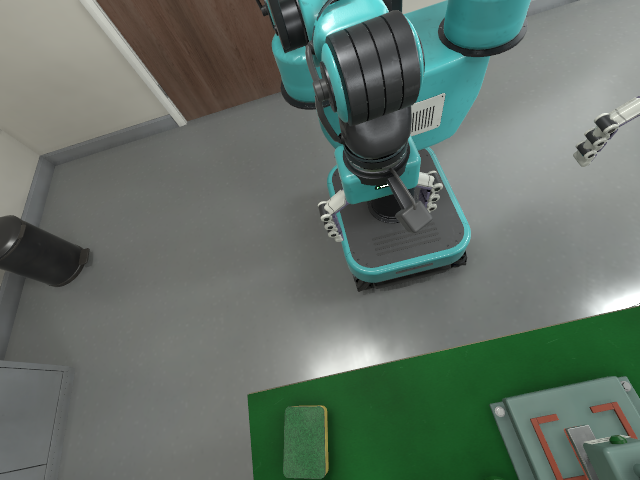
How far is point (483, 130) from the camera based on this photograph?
5.255 ft

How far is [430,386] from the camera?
20.24 inches

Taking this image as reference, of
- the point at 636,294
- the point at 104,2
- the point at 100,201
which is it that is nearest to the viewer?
the point at 636,294

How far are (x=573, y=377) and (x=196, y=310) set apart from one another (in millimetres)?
1407

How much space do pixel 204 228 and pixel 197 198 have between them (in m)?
0.22

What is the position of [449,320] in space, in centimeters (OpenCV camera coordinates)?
(51.4, 31.9, 125.0)

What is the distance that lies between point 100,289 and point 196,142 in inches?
39.85

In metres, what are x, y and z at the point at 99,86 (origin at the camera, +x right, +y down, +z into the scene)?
(-1.248, -0.868, 1.783)

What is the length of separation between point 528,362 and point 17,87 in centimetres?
252.3

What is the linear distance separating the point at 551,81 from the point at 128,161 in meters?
2.51

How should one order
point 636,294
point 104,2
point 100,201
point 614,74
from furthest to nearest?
point 100,201 > point 614,74 > point 104,2 > point 636,294

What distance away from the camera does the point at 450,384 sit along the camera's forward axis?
1.672 ft

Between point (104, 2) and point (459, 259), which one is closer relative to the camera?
point (459, 259)

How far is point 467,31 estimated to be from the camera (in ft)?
2.00

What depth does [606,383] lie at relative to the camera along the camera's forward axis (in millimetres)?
453

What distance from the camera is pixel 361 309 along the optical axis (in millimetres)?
1338

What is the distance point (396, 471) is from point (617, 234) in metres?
1.38

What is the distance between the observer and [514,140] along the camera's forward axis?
1541 millimetres

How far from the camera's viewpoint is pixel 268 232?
1.60m

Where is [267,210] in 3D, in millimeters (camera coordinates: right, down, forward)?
(-276, -155, 1658)

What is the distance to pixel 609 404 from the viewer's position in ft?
1.44

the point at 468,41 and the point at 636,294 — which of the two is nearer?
the point at 468,41
